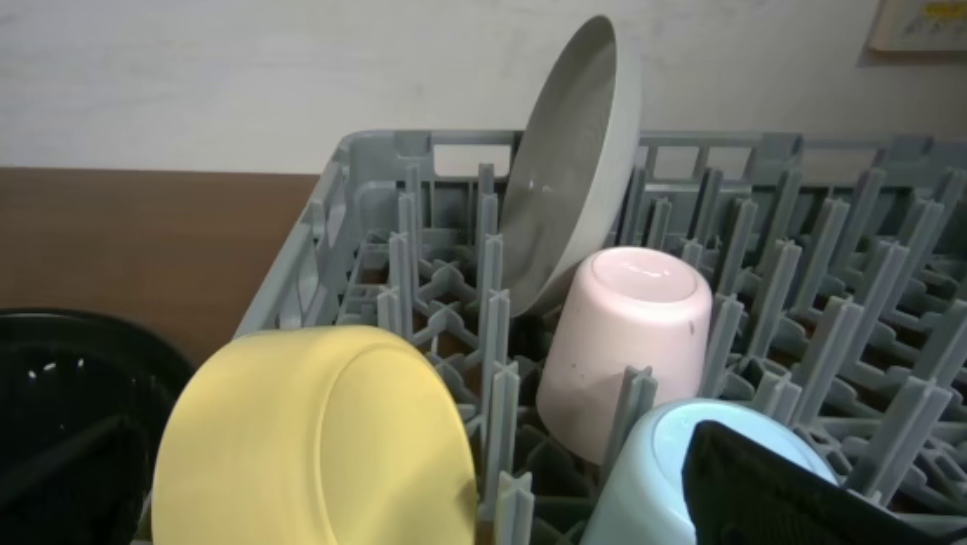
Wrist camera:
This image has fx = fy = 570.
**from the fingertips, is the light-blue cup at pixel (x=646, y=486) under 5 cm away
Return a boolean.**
false

